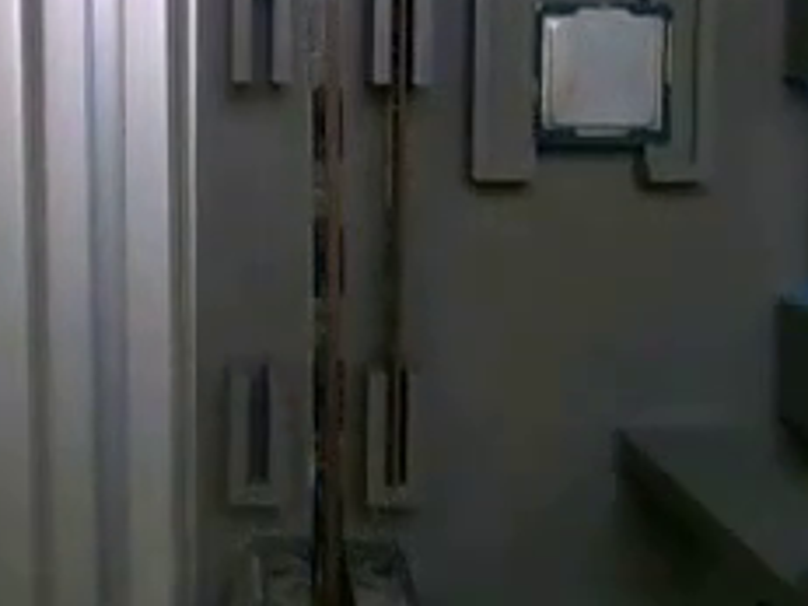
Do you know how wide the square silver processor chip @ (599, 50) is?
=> Approximately 1.3 in
